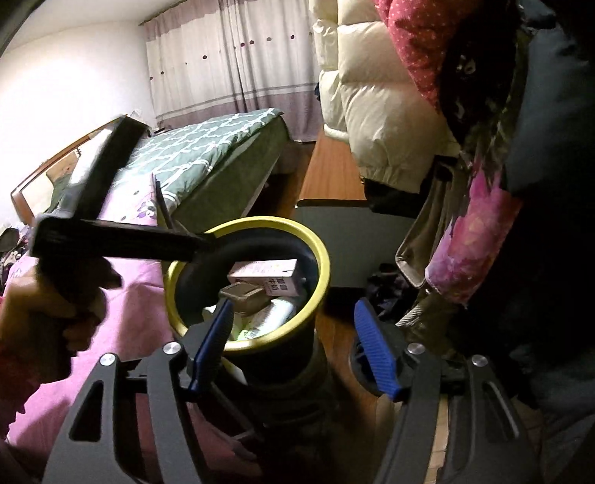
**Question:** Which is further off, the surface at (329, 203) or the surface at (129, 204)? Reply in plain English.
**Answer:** The surface at (329, 203) is deeper.

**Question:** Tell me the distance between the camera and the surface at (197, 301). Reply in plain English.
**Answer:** Roughly 33.5cm from the viewpoint.

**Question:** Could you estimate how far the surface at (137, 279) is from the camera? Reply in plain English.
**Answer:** It's about 23.3cm away.

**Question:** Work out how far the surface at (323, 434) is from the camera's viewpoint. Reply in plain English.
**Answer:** It's roughly 58.2cm from the lens.

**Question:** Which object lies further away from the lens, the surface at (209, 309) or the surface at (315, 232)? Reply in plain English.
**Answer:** The surface at (315, 232), it's more distant.

